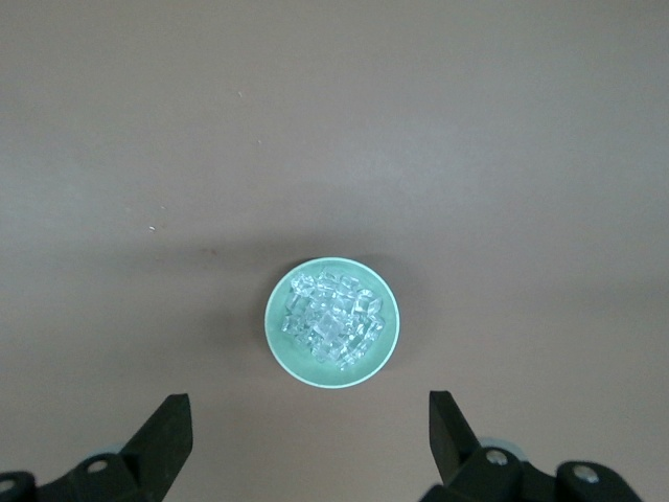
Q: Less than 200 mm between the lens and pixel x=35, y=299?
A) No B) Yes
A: A) No
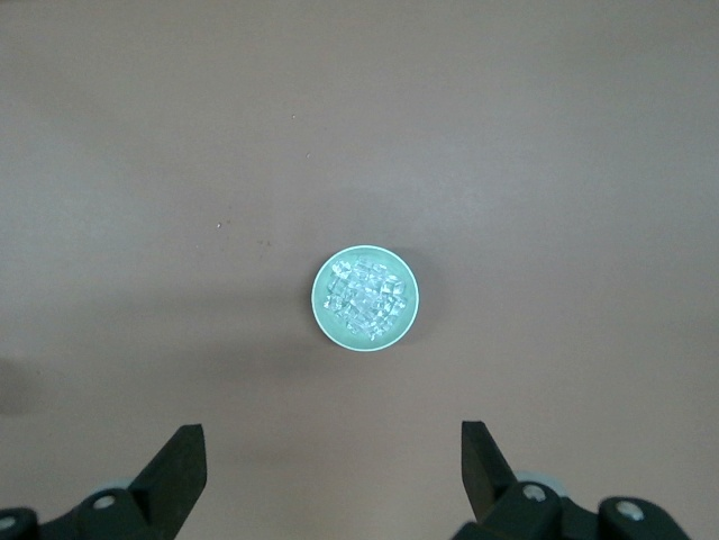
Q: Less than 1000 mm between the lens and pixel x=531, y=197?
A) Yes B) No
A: A) Yes
